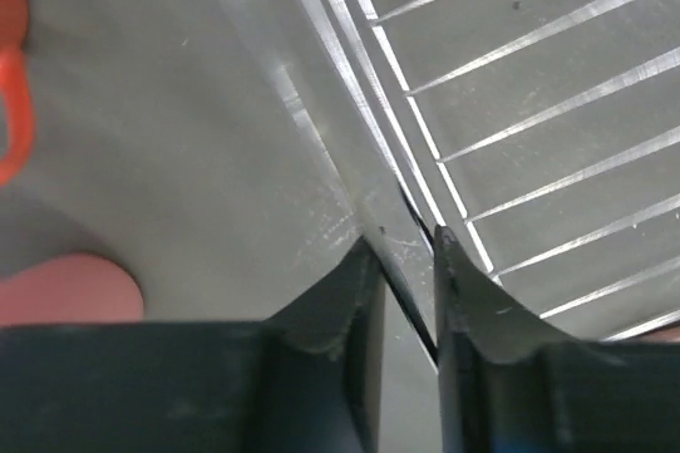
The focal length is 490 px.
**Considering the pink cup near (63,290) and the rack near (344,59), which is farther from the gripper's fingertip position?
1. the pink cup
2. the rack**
1

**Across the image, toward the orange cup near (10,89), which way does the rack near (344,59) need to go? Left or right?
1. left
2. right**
1

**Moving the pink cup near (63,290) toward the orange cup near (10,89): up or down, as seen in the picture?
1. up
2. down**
1

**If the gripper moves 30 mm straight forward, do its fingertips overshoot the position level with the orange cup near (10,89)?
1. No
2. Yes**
1

